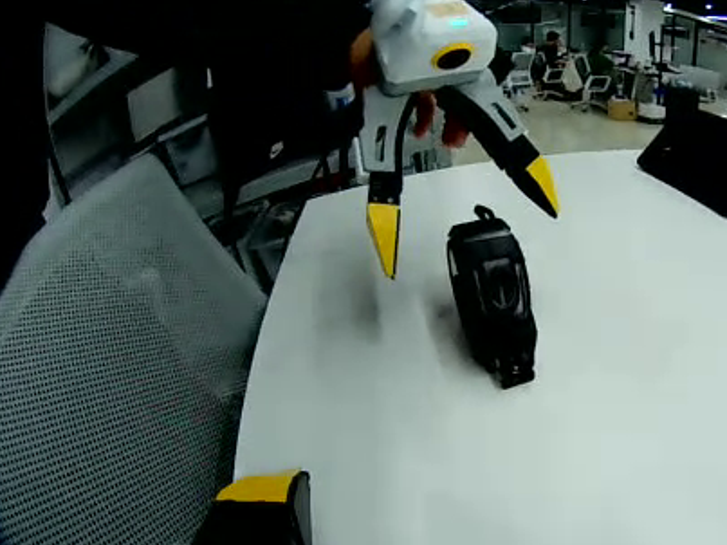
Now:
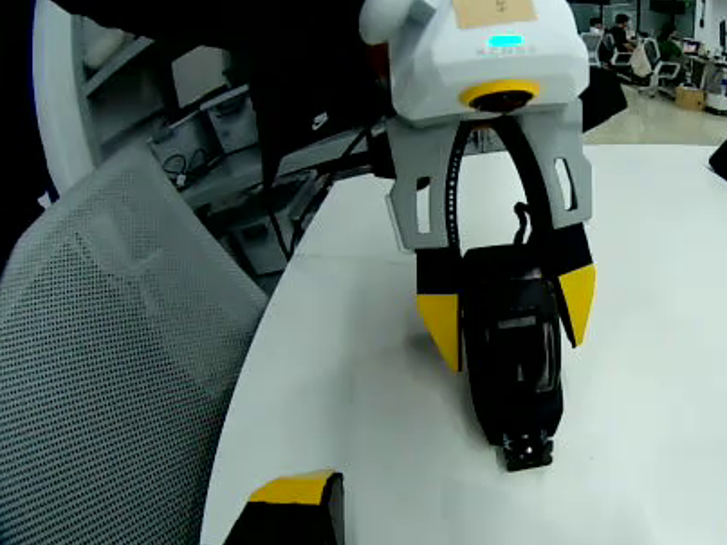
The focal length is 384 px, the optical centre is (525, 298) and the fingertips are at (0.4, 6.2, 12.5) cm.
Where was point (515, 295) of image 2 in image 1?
[490, 245]
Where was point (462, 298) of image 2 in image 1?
[451, 256]
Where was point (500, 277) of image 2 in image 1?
[477, 236]
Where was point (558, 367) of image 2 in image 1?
[528, 300]
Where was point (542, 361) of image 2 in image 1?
[517, 292]
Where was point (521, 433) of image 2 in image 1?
[507, 357]
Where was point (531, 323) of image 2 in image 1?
[506, 263]
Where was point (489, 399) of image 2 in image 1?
[483, 327]
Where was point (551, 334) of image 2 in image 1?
[521, 272]
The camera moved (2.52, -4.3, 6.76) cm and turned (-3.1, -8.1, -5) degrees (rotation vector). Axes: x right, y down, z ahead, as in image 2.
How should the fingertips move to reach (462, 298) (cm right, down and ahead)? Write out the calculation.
Match in image 1: (451, 256)
Lens distortion: small
Without the rotation = (451, 256) rotated by (3.1, 8.1, 5) degrees = (511, 232)
Disparity in y = 232 − 298 = -66 px
Pixels from centre = 232 − 298 = -66 px
Depth = (focal length × move down − pixels from centre × move ahead) ÷ disparity = (384 × (-4.3) − (-66) × 6.76) ÷ (-66) = (-1651.2 − (-446.16)) ÷ (-66) = -1205.04 ÷ (-66) = 18.3 cm
Right of the camera = (x − centre x) × depth ÷ focal length = (462 − 525) × 18.3 ÷ 384 = -3.0 cm
Down from the camera = (y − centre y) × depth ÷ focal length = (298 − 298) × 18.3 ÷ 384 = 0.0 cm
Offset = (right, down, depth) − fingertips = (-3.0, 0.0, 18.3) − (0.4, 6.2, 12.5) = (-3.4, -6.2, 5.8) cm
Between the fingers? no
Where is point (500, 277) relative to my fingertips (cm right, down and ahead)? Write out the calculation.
Match in image 1: (477, 236)
Lens distortion: small
Without the rotation = (477, 236) rotated by (3.1, 8.1, 5) degrees = (538, 213)
Disparity in y = 213 − 277 = -64 px
Pixels from centre = 213 − 298 = -85 px
Depth = (focal length × move down − pixels from centre × move ahead) ÷ disparity = (384 × (-4.3) − (-85) × 6.76) ÷ (-64) = (-1651.2 − (-574.6)) ÷ (-64) = -1076.6 ÷ (-64) = 16.8 cm
Right of the camera = (x − centre x) × depth ÷ focal length = (500 − 525) × 16.8 ÷ 384 = -1.1 cm
Down from the camera = (y − centre y) × depth ÷ focal length = (277 − 298) × 16.8 ÷ 384 = -0.9 cm
Offset = (right, down, depth) − fingertips = (-1.1, -0.9, 16.8) − (0.4, 6.2, 12.5) = (-1.5, -7.1, 4.3) cm
Between the fingers? no
